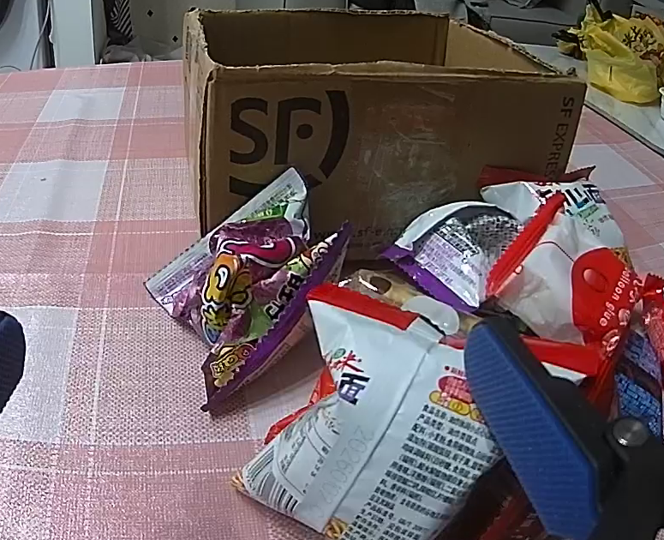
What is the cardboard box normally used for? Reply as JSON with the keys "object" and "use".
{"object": "cardboard box", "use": "packing and shipping goods"}
Can you tell if the open brown SF cardboard box located at 377,132 is more than 10cm away from the camera?
yes
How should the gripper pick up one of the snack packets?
Pinch gently to avoid crushing the contents.
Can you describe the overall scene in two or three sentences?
A pile of colorful wrapped snack packets lies on a table covered with a checked cloth. An open cardboard box stands behind them, and dark gripper fingers with blue pads reach in from the edges. A yellow plastic bag sits in the background.
Would the white noodle packet located at 377,440 be more than 34cm from the camera in this shot?
no
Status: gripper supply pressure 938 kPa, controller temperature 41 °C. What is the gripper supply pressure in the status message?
938 kPa
